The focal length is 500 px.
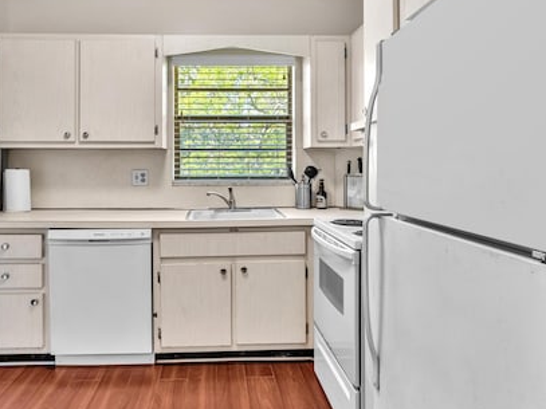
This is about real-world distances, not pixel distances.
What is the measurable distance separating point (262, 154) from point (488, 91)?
8.94ft

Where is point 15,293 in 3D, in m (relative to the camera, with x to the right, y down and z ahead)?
(-1.49, 0.51, 2.81)

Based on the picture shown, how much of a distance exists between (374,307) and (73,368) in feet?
6.79

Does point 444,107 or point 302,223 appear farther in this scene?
point 302,223

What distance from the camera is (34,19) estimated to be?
3316 mm

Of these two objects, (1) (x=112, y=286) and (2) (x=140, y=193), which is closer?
(1) (x=112, y=286)

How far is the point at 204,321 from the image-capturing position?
2.92 meters

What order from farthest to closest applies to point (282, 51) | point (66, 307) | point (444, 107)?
point (282, 51) → point (66, 307) → point (444, 107)

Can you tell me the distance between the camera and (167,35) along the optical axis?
3.28 metres

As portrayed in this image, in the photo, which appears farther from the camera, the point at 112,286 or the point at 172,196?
the point at 172,196

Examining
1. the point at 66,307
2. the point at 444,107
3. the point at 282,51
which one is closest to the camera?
the point at 444,107

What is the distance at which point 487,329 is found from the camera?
923mm

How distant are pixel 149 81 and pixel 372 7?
5.35 feet

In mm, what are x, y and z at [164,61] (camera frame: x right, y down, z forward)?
(-719, -948, 3243)

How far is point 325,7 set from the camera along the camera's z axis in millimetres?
3550

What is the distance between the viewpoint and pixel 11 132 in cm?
308

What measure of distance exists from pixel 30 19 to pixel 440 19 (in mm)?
3147

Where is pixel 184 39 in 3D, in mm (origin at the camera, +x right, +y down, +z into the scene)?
(-584, -1086, 3236)

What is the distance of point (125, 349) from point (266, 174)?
1.50m

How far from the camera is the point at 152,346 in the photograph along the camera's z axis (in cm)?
289

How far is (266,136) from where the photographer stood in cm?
358

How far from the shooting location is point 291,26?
354 centimetres

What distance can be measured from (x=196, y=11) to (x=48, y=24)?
3.37ft
